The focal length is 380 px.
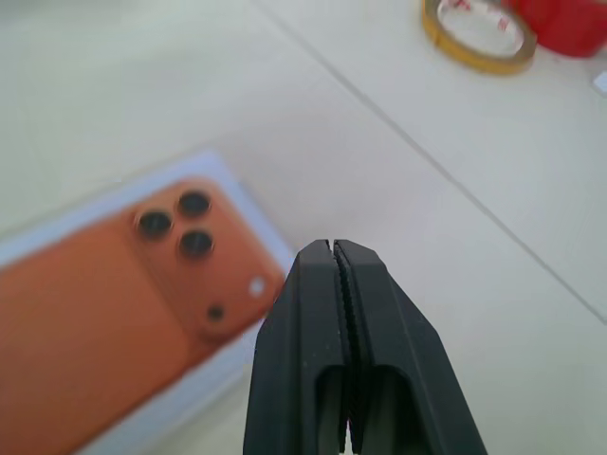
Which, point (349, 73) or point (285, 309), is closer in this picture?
point (285, 309)

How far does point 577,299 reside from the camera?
22.7 centimetres

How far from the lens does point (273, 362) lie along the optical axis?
6.1 cm

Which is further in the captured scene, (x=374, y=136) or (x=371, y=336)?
(x=374, y=136)

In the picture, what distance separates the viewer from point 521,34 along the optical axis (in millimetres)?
354

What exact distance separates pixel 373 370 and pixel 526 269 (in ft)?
0.712

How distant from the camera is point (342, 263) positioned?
80mm

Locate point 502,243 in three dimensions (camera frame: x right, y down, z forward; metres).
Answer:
(0.130, 0.010, 0.238)

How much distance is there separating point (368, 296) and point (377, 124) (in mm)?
223

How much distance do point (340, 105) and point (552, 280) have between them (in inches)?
7.13

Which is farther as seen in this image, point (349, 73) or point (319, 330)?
point (349, 73)

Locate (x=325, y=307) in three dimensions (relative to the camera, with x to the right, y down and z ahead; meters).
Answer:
(0.005, 0.014, 0.067)

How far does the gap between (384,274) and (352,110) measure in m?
0.220

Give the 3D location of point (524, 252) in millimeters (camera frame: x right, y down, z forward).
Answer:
(144, 16, 237)

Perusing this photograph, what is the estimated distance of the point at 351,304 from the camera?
69 millimetres

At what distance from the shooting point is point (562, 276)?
9.22 inches

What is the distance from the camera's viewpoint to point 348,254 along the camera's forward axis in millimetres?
83

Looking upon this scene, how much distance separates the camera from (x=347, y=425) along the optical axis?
68 mm

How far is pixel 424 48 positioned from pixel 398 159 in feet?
0.438

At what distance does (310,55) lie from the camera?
0.295m

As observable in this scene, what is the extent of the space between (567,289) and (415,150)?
0.130 meters
